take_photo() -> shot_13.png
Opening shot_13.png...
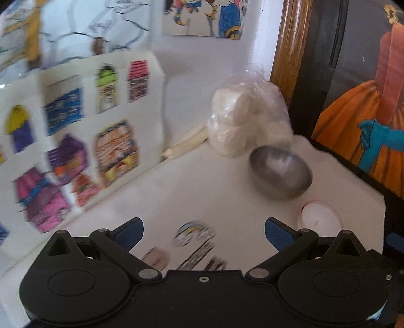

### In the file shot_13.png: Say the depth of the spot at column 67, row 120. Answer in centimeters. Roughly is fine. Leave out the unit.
18

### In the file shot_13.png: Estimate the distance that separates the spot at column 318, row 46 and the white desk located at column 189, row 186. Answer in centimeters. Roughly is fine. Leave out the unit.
66

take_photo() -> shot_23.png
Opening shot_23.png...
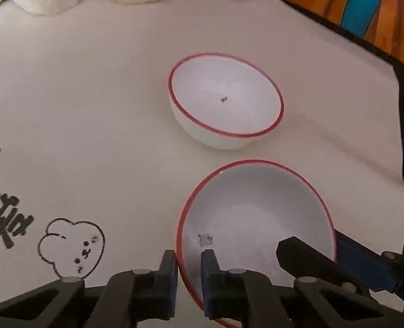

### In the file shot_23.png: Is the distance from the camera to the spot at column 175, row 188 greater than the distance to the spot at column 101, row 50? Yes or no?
no

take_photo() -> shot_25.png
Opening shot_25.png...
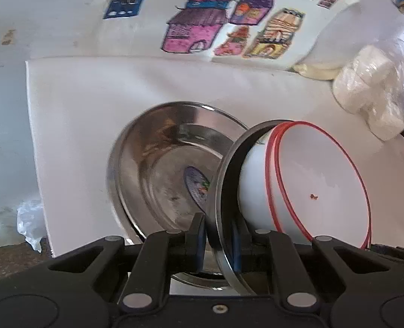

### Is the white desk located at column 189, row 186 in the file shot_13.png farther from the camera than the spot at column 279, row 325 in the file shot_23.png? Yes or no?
yes

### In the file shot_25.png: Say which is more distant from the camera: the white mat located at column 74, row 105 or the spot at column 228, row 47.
spot at column 228, row 47

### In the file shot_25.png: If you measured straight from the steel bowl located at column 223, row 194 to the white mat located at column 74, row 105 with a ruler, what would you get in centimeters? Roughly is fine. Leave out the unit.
18

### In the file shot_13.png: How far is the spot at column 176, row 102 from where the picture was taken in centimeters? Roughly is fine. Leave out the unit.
33

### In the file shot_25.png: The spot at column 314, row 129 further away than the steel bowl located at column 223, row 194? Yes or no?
yes

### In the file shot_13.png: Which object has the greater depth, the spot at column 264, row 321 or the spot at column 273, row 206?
spot at column 273, row 206

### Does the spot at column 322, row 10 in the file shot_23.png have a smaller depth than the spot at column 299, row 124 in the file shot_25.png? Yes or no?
no

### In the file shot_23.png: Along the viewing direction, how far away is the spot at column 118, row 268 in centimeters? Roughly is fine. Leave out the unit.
18

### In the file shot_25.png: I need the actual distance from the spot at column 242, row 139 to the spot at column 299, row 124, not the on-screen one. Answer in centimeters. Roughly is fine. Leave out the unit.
4

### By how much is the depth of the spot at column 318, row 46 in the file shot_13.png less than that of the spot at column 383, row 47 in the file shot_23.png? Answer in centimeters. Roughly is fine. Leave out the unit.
17

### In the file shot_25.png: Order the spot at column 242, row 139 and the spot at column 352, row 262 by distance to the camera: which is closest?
spot at column 352, row 262

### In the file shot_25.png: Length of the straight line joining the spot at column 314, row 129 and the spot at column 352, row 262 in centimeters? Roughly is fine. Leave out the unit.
10

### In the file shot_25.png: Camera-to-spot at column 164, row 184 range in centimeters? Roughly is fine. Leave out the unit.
23

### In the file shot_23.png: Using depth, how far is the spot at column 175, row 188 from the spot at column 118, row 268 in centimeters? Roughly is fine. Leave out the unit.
7

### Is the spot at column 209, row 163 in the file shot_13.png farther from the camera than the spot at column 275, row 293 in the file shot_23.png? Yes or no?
yes

